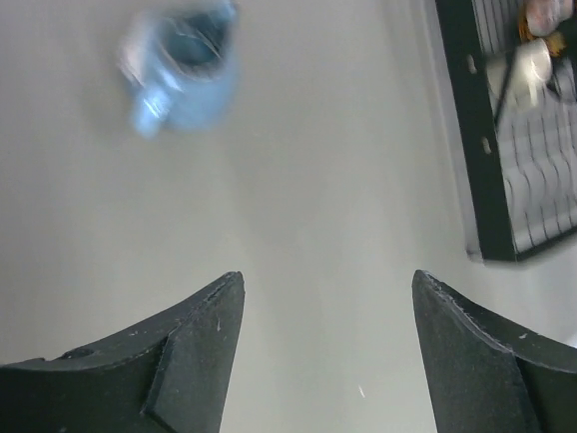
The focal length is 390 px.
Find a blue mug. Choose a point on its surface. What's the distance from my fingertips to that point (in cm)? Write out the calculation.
Where the fingertips would meet: at (327, 281), depth ≈ 14.9 cm
Blue mug: at (187, 79), depth ≈ 27.8 cm
Forward = object depth - fingertip depth = 27.8 - 14.9 = 12.9 cm
Right of the fingertips ≈ -10.0 cm
Down from the fingertips ≈ -12.8 cm
Straight-line distance = √(forward² + right² + down²) = √(12.9² + (-10.0)² + (-12.8)²) = 20.7 cm
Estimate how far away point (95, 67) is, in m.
0.318
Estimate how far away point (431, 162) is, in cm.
49.8
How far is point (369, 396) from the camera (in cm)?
46.0
